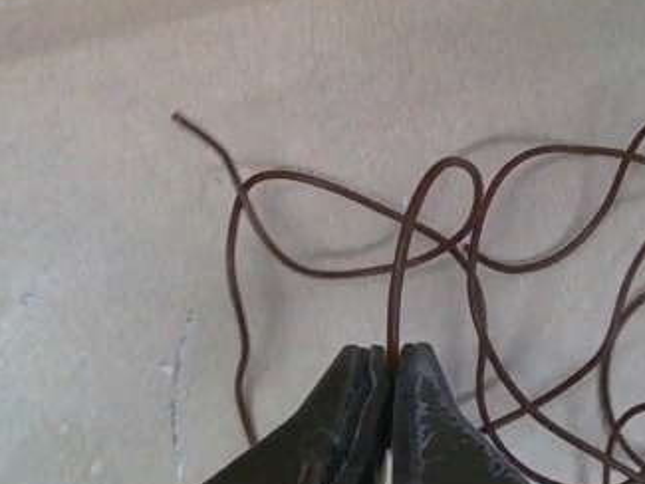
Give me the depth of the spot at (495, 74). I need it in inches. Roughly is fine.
8in
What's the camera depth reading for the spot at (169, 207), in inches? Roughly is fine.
8in
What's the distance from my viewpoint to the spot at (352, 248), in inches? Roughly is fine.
8in
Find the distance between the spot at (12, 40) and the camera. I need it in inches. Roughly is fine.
7in
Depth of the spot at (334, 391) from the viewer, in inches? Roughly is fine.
5in
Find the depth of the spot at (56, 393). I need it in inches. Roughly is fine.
7in
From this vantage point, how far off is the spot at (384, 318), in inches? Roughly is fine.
8in
